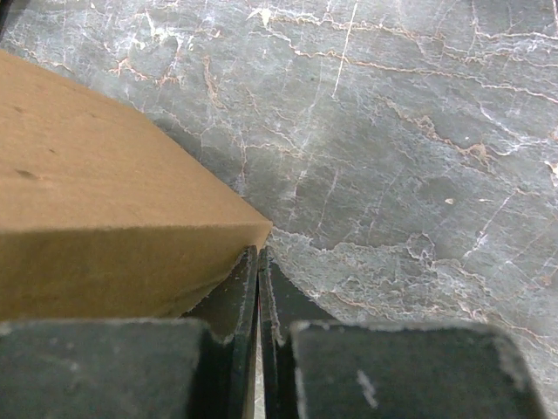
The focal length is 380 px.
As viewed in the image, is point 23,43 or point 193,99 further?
point 23,43

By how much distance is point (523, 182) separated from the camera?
14.9 cm

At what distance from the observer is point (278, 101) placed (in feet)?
0.59

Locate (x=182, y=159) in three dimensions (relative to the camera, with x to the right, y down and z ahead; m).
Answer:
(-0.044, -0.023, 0.168)

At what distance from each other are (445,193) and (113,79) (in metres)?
0.18

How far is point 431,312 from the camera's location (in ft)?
0.51

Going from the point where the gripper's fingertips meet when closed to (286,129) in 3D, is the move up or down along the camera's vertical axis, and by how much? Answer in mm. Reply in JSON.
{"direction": "up", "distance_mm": 55}

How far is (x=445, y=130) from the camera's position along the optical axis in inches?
6.23

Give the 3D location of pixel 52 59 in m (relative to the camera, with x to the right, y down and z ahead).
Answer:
(-0.139, -0.092, 0.224)

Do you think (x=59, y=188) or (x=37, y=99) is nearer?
(x=59, y=188)

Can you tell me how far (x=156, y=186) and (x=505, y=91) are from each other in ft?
0.46

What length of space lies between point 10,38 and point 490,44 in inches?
10.86

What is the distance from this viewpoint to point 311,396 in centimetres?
3.0

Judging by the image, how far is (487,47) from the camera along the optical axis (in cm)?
15.5

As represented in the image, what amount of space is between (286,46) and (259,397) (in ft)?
0.53

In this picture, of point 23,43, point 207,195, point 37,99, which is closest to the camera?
point 37,99

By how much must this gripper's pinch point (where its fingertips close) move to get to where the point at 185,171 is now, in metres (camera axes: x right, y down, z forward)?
(-0.030, -0.033, 0.001)

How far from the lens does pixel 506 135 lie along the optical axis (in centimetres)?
15.2

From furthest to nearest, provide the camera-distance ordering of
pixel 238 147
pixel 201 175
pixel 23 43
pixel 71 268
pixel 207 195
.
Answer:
pixel 23 43 → pixel 238 147 → pixel 201 175 → pixel 207 195 → pixel 71 268

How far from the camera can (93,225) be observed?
0.213 feet

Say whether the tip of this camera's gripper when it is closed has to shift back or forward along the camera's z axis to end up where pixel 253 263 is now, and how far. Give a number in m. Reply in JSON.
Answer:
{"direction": "back", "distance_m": 0.027}

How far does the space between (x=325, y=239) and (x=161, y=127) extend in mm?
105

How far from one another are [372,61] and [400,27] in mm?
18

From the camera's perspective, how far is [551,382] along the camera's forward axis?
0.468 ft

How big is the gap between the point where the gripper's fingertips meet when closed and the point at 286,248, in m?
0.03

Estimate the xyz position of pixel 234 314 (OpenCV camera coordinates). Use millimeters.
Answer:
(-10, 23, 81)

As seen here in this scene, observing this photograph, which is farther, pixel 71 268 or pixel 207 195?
pixel 207 195
